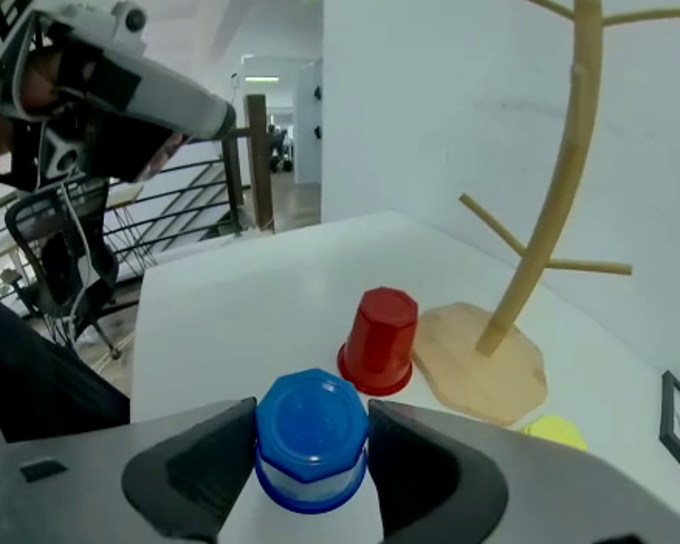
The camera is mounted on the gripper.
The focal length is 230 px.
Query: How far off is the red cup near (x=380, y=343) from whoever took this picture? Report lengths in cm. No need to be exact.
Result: 18 cm
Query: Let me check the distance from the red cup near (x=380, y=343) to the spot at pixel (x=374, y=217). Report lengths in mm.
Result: 457 mm
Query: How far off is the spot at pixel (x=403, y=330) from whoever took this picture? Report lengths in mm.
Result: 171 mm
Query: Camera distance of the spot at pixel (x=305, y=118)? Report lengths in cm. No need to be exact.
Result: 389 cm
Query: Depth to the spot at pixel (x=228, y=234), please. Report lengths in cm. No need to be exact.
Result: 214 cm
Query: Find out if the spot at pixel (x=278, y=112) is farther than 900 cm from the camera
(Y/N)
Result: N
